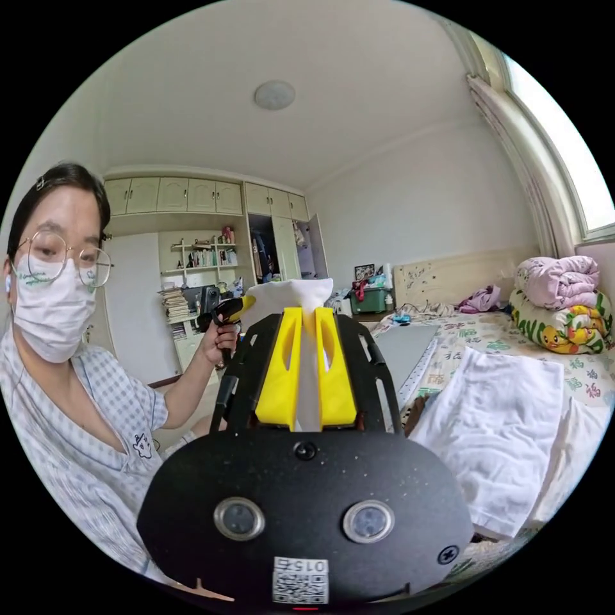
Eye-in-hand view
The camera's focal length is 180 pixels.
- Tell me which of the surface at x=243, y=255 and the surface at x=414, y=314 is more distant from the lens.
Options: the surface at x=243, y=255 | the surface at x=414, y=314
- the surface at x=243, y=255
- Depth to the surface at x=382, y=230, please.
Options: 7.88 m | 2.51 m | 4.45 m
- 2.51 m
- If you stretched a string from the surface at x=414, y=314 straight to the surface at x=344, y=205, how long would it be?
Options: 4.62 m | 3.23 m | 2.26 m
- 2.26 m
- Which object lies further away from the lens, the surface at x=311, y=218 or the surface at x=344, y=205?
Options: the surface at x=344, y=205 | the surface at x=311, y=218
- the surface at x=311, y=218
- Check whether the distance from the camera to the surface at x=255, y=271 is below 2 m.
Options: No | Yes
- No
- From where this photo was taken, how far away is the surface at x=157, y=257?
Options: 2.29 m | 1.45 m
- 2.29 m
